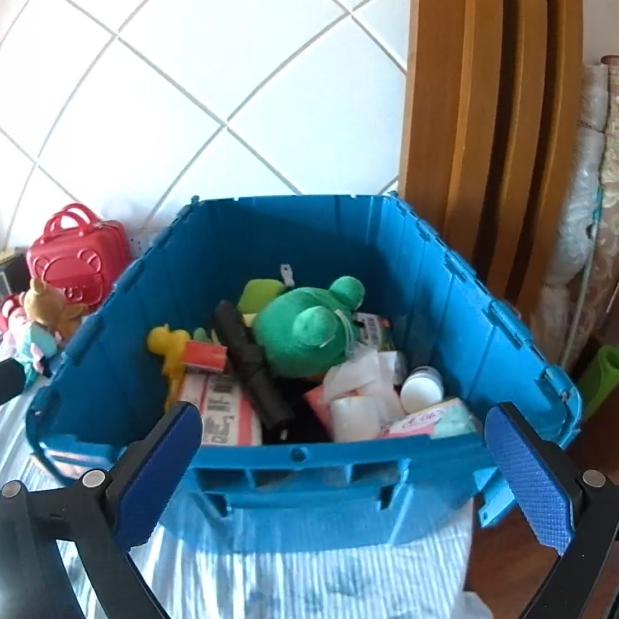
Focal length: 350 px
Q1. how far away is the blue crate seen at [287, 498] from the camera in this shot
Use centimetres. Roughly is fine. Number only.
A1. 21

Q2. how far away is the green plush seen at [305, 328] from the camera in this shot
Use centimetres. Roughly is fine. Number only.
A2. 31

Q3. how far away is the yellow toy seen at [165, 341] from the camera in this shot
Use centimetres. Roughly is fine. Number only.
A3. 35

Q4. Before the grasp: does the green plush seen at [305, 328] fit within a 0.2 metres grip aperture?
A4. Yes.

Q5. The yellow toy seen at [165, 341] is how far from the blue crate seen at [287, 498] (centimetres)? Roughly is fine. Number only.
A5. 23

